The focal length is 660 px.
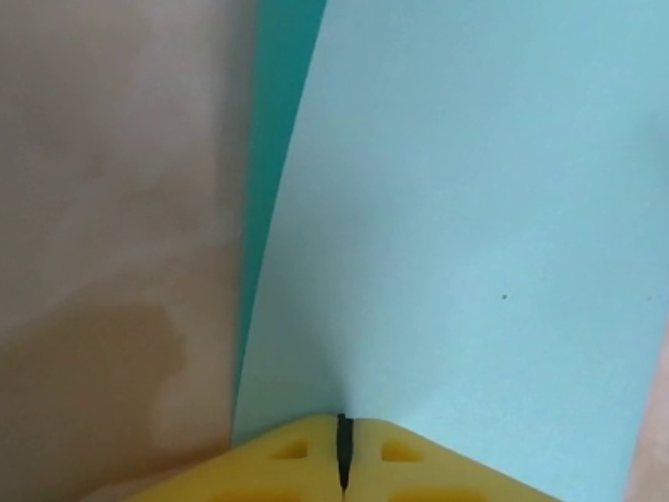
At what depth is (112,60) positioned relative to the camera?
6.1 cm

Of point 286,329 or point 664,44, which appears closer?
point 286,329

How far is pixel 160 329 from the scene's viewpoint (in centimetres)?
7.4

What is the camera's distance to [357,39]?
7.4 cm

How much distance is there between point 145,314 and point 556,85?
0.215 feet

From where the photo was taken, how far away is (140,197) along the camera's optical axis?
67 mm

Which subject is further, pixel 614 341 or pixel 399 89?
pixel 614 341

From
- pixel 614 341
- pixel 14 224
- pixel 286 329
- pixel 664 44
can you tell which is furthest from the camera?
pixel 614 341

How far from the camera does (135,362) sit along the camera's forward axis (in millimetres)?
74

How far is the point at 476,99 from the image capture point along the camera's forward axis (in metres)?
0.087

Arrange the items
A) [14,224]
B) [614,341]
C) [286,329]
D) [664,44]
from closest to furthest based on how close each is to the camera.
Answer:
[14,224] < [286,329] < [664,44] < [614,341]

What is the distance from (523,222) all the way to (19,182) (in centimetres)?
7.1

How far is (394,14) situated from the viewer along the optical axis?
7.5 cm

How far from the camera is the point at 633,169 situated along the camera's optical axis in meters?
0.114

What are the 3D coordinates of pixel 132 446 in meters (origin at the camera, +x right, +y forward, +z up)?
(-0.023, 0.078, -0.023)

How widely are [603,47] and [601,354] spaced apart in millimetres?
62

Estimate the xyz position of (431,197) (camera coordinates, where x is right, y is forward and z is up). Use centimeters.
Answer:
(1.3, 8.8, 0.7)

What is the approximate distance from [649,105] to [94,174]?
0.092 metres

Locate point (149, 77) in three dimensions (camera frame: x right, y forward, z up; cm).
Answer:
(-1.8, 6.3, 1.7)

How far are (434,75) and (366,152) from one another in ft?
0.044

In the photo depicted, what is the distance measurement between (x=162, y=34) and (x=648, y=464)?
0.159 metres

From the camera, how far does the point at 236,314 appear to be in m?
0.079
